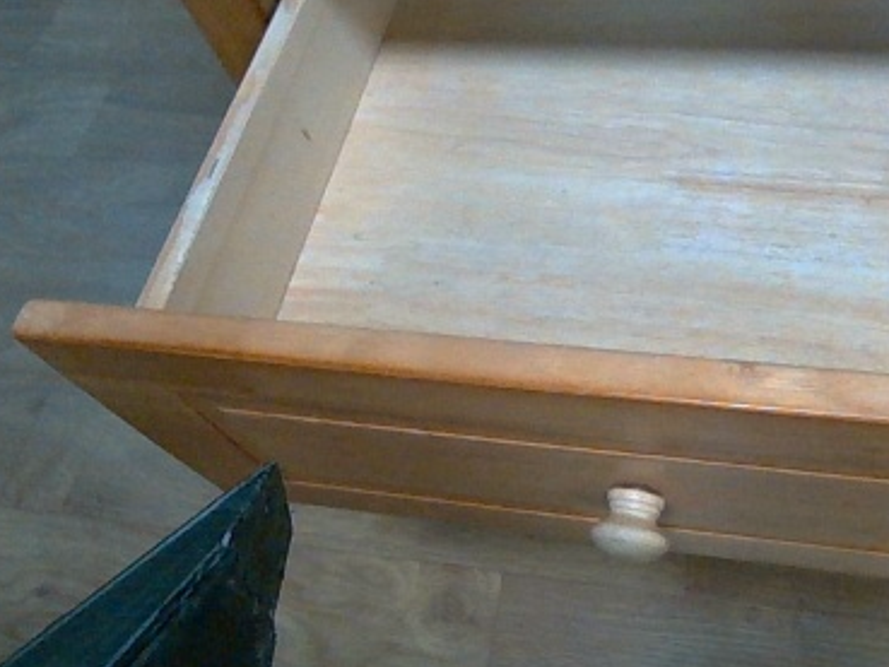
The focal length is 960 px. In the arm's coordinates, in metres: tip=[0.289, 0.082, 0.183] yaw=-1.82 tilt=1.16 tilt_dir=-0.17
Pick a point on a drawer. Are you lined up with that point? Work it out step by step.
Drawer: pixel (656, 386)
Where the gripper would land if it went straight down: below the picture
Offset right in the picture ~ -0.009 m
Offset up in the picture ~ 0.076 m
Picture right, in the arm's axes = (cos(yaw), sin(yaw)) = (cos(-1.82), sin(-1.82)) = (-0.247, -0.969)
Picture up, in the arm's axes = (-sin(yaw), cos(yaw)) = (0.969, -0.247)
Move = offset right * picture right + offset up * picture up = -0.009 * (-0.247, -0.969) + 0.076 * (0.969, -0.247) = (0.076, -0.010) m
Target = tip + move = (0.289, 0.082) + (0.076, -0.010) = (0.365, 0.072) m
Length of the move = sqrt(0.076**2 + (-0.010)**2) = 0.077 m
Lined up (within 0.02 m)? 0.077 >= 0.02, so no
